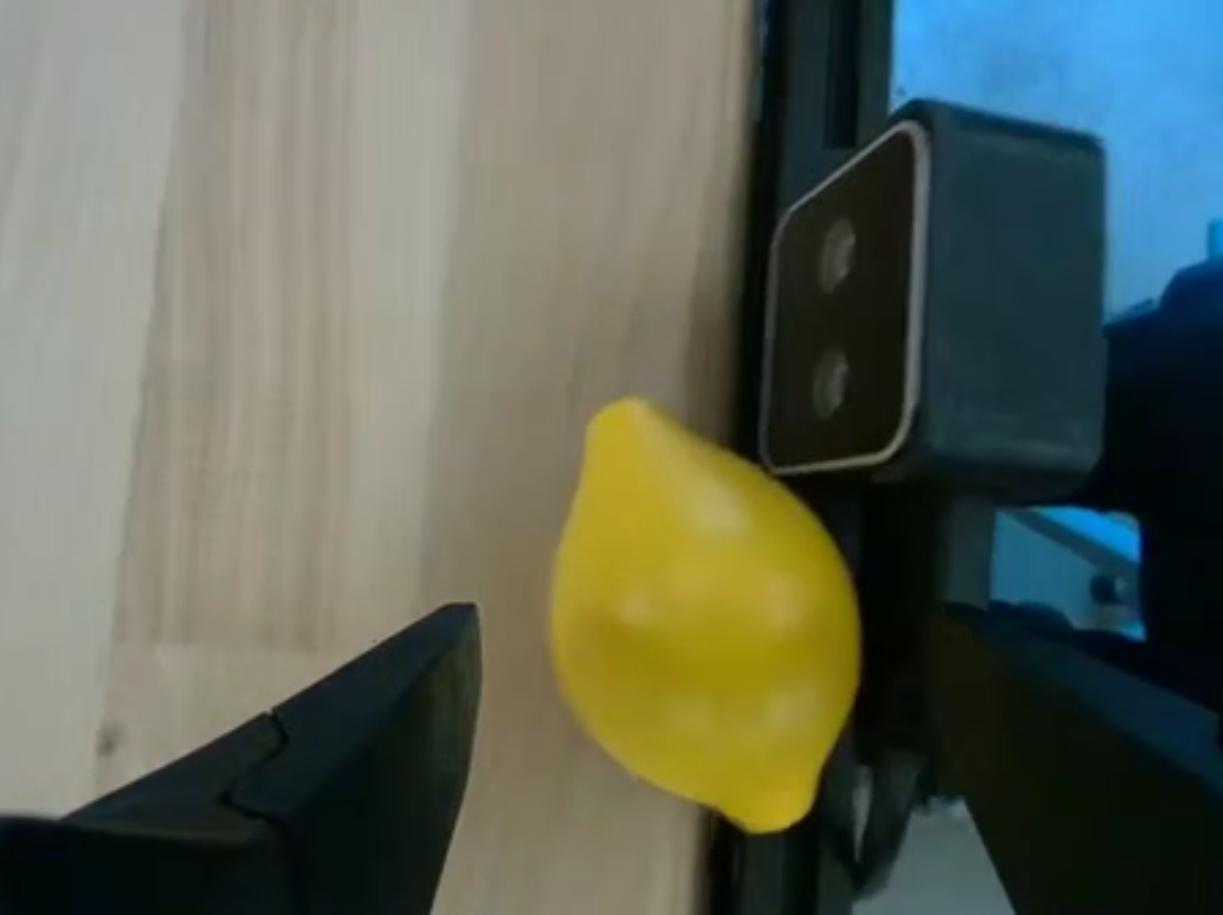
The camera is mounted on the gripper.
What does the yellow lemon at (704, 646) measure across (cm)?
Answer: Roughly 4.6 cm.
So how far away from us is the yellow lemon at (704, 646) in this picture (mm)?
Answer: Roughly 113 mm.
